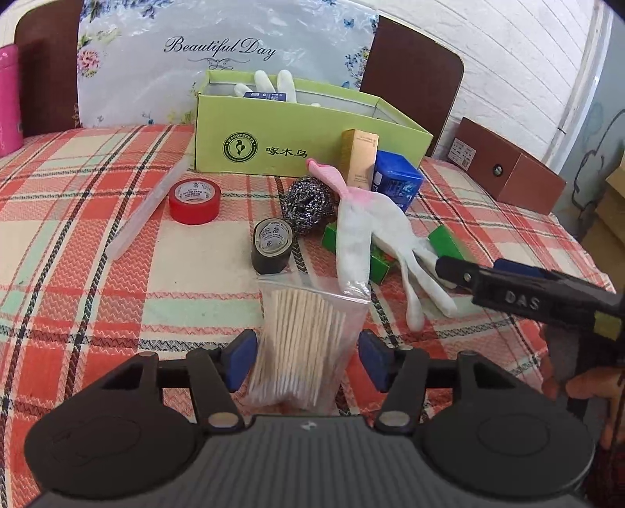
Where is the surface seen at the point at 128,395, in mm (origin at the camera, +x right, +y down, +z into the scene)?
(-48, 35, 62)

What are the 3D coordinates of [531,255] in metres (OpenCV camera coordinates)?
(0.361, -0.014, 0.366)

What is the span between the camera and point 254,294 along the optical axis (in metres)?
0.19

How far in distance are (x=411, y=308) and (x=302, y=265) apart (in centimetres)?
8.9

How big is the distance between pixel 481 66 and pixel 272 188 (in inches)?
22.31

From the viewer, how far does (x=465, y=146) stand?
520mm

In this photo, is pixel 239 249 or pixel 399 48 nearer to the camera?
pixel 239 249

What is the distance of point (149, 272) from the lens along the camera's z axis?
0.18 m

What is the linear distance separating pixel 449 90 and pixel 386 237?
460 millimetres

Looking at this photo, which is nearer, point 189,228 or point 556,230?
point 189,228

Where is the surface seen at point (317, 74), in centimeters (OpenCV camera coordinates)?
(1.5, -31.0, 40.2)

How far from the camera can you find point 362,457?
0.160 ft

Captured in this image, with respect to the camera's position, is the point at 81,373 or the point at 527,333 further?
the point at 527,333

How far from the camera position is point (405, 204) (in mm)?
318

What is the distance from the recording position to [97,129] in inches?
13.15

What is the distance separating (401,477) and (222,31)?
49.9 cm

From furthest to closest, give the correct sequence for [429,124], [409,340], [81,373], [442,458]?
[429,124] > [409,340] > [81,373] > [442,458]

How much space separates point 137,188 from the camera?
0.24 meters

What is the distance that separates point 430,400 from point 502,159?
0.49m

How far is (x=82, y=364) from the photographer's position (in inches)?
4.76

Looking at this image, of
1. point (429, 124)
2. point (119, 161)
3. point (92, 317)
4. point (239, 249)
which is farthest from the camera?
point (429, 124)

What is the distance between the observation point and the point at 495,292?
153 millimetres

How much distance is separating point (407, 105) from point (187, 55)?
39.9 cm
